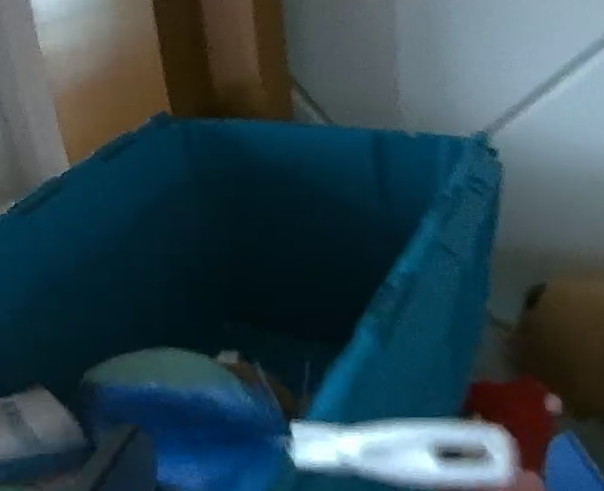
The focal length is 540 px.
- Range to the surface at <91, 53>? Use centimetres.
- Looking through the camera, the surface at <91, 53> is about 69.4 centimetres away.
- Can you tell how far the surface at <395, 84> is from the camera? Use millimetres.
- Looking through the camera, the surface at <395, 84> is about 632 millimetres away.
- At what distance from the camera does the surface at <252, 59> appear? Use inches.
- The camera sees the surface at <252, 59> at a depth of 24.2 inches.
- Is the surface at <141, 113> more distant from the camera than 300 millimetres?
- Yes
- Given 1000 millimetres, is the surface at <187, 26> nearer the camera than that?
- Yes
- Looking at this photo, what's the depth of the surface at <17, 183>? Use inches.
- The z-distance from the camera to the surface at <17, 183> is 51.5 inches.
